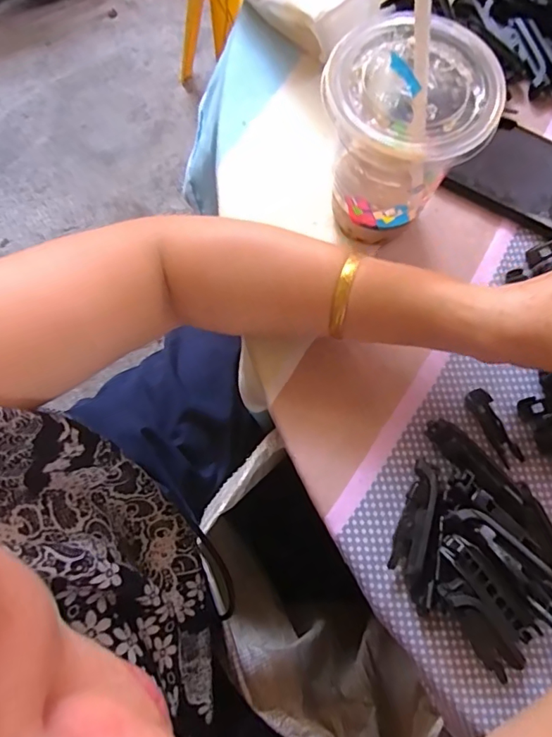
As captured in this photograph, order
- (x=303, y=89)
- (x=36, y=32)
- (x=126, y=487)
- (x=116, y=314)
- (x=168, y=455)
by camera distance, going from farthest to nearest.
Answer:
1. (x=36, y=32)
2. (x=168, y=455)
3. (x=303, y=89)
4. (x=126, y=487)
5. (x=116, y=314)

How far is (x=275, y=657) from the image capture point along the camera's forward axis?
53.5 cm

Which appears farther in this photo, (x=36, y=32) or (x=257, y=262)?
(x=36, y=32)

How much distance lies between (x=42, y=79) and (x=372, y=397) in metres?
1.393

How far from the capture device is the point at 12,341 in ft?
0.833

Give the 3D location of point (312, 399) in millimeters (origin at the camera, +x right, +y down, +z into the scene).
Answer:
(25, 21, 339)

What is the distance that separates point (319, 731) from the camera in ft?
1.641

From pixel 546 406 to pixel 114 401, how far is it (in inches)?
17.65

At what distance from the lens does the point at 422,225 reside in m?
0.379

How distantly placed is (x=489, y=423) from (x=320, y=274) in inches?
6.18

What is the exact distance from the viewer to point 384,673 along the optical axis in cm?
62.9

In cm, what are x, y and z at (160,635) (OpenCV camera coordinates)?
(-8.4, 19.5, 35.8)

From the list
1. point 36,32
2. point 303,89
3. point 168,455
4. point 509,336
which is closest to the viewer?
point 509,336

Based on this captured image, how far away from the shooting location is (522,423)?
336mm

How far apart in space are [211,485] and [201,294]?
0.323 m

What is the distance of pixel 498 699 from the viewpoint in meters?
0.299

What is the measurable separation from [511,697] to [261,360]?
0.261 m

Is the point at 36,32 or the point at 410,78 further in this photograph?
the point at 36,32

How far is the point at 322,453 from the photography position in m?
0.333

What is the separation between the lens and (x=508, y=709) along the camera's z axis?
11.60 inches

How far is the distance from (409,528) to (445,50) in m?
0.280

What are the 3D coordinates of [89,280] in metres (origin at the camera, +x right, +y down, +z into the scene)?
(-0.109, -0.052, 0.287)

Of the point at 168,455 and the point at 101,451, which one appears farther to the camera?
the point at 168,455
